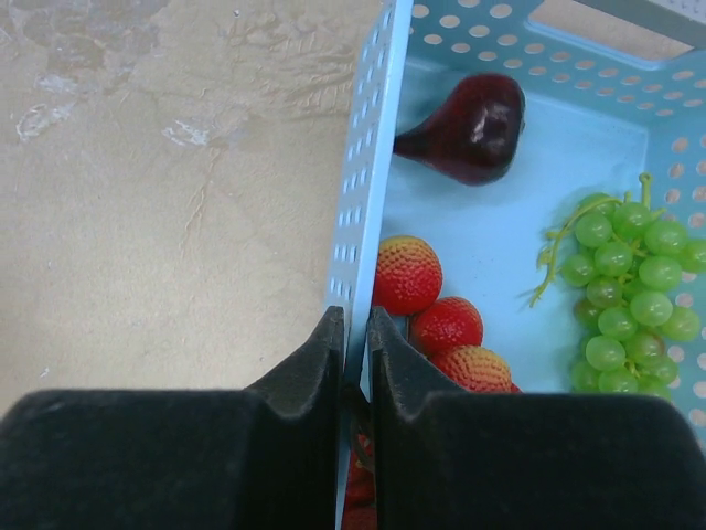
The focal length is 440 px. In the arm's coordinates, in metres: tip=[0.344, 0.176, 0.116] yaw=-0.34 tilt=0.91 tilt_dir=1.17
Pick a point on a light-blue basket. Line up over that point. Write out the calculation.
Light-blue basket: pixel (611, 115)
Where the gripper would land: (344, 300)
Gap right in the image ≈ 0.161 m
Gap up in the image ≈ 0.111 m
Image right, in the arm's axes = (cos(yaw), sin(yaw)) = (cos(-0.34), sin(-0.34)) = (0.943, -0.333)
Image up, in the arm's axes = (-sin(yaw), cos(yaw)) = (0.333, 0.943)
Move = gap right × image right + gap up × image up = 0.161 × (0.943, -0.333) + 0.111 × (0.333, 0.943) = (0.189, 0.051) m
New position = tip + move = (0.344, 0.176) + (0.189, 0.051) = (0.533, 0.227) m
Distance to move = √(0.189² + 0.051²) = 0.196 m
Lined up to begin with (within 0.02 m)? 0.196 ≥ 0.02, so no
